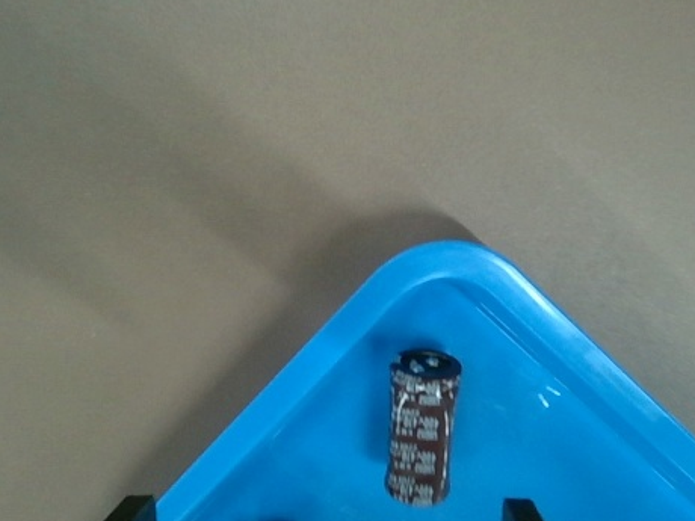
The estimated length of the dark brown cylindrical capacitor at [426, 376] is 6.5 cm.
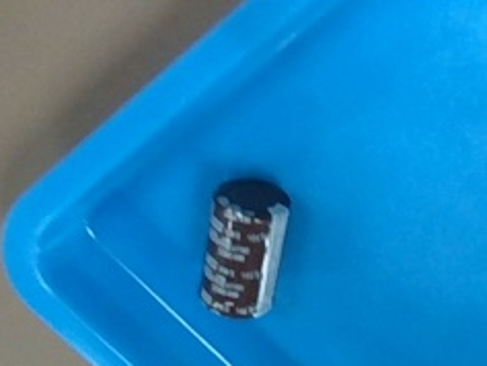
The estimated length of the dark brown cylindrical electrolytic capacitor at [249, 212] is 5.2 cm.
